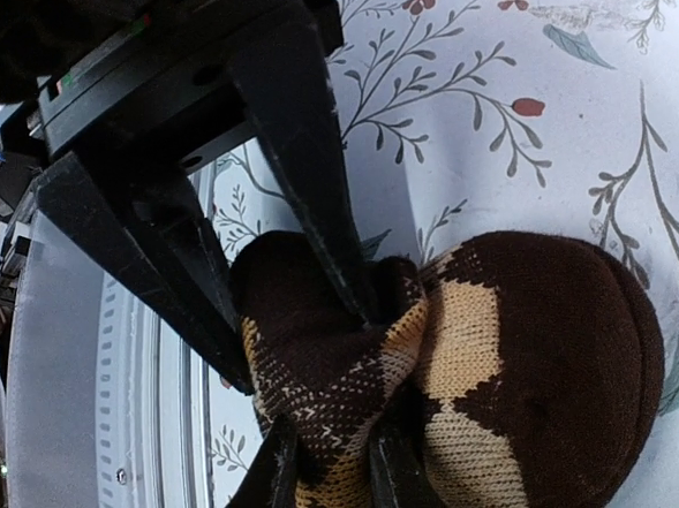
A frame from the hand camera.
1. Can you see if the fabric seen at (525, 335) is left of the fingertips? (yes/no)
no
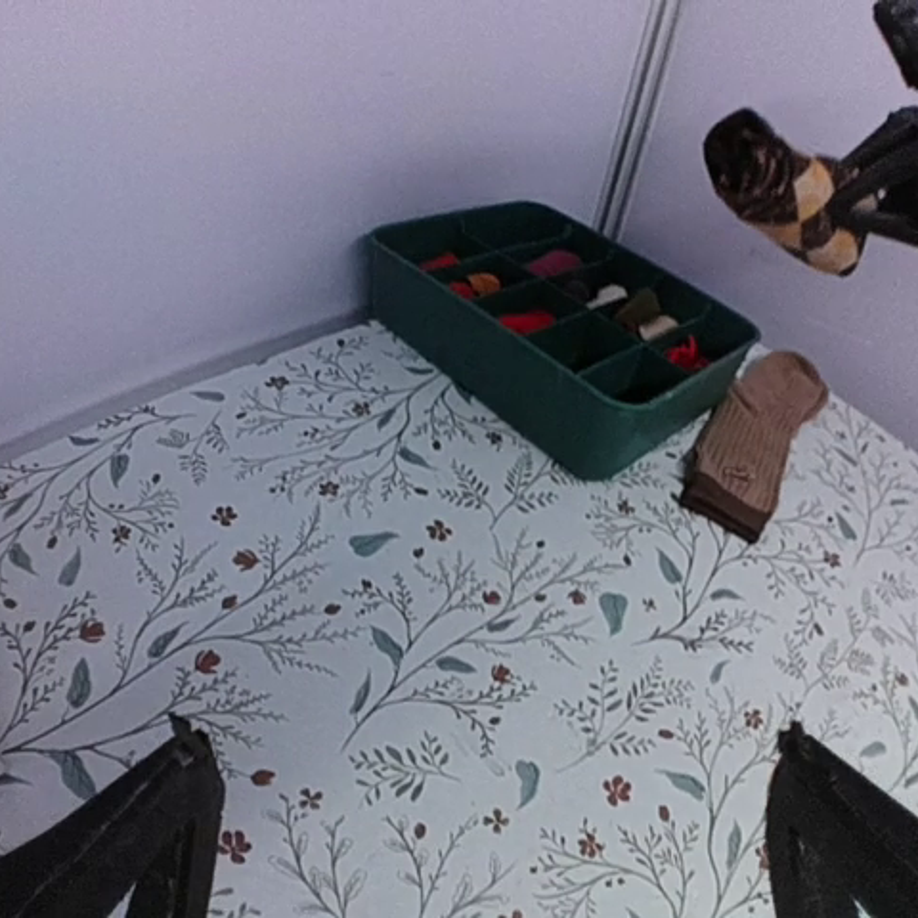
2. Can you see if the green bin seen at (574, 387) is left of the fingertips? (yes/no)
no
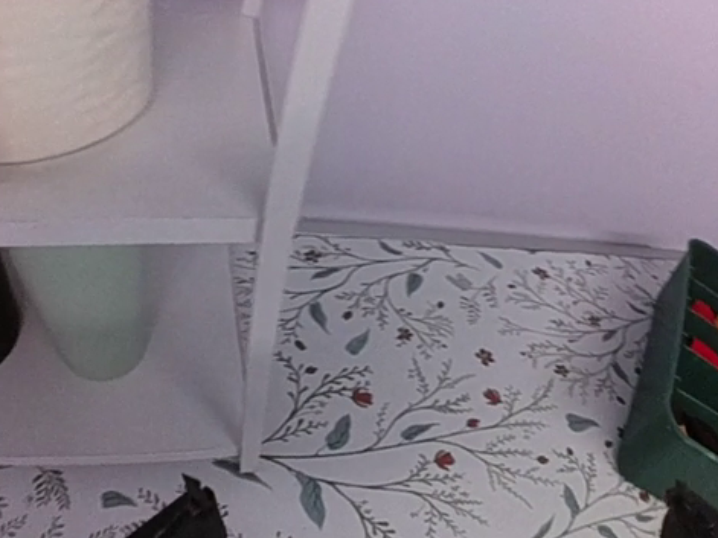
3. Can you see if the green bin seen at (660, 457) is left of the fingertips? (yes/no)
no
